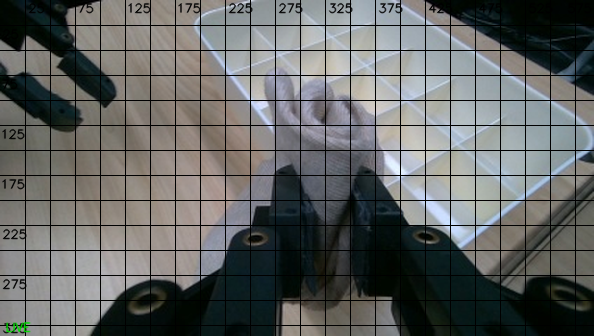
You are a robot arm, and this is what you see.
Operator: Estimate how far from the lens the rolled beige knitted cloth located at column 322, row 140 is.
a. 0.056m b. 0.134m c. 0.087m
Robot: c
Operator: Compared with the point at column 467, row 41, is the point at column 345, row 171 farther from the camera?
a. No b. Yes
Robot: a
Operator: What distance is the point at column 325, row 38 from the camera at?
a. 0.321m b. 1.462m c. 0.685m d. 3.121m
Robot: a
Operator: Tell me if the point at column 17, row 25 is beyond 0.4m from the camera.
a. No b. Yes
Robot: a
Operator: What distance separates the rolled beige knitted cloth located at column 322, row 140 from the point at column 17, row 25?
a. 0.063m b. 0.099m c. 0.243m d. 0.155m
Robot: c
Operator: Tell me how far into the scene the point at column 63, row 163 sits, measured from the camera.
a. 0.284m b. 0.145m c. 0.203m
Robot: a
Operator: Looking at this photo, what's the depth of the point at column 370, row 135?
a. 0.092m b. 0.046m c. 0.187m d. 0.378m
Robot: a
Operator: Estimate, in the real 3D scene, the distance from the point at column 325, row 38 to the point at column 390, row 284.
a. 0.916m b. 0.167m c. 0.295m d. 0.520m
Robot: c
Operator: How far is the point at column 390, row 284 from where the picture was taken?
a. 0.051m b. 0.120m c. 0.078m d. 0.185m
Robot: c
